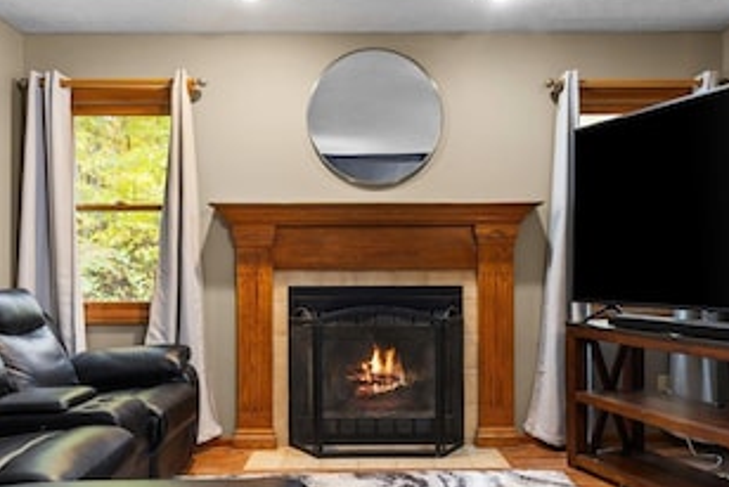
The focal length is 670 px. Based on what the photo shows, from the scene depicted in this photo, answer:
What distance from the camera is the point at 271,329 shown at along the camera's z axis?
392 centimetres

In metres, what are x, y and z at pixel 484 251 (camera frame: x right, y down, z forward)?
(0.71, 0.06, 3.93)

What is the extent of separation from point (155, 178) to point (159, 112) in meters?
0.40

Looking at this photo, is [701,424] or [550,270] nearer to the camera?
[701,424]

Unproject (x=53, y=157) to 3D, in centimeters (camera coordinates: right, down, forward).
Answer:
(-176, -48, 386)

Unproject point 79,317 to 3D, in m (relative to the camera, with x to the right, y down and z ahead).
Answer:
(-1.64, 0.44, 3.86)

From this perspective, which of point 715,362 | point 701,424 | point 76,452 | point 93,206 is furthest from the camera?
point 93,206

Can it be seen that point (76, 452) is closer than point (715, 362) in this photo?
Yes

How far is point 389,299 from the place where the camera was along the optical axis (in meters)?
3.95

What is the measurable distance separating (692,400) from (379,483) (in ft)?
5.14

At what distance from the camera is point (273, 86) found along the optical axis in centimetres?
406

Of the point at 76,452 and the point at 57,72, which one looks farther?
the point at 57,72

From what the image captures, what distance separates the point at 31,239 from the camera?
3.86 meters

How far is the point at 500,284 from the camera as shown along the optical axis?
12.9 feet

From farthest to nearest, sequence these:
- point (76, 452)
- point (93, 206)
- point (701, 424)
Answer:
point (93, 206)
point (701, 424)
point (76, 452)

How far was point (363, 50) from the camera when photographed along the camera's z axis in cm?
406

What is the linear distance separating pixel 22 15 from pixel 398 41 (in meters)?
2.11

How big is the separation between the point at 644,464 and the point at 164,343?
2624 mm

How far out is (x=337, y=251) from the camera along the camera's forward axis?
3.93 metres

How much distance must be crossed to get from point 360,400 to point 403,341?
43 centimetres

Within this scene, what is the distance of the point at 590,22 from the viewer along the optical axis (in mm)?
3907

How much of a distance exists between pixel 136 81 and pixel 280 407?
2093 millimetres

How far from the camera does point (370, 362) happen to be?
3.91 metres
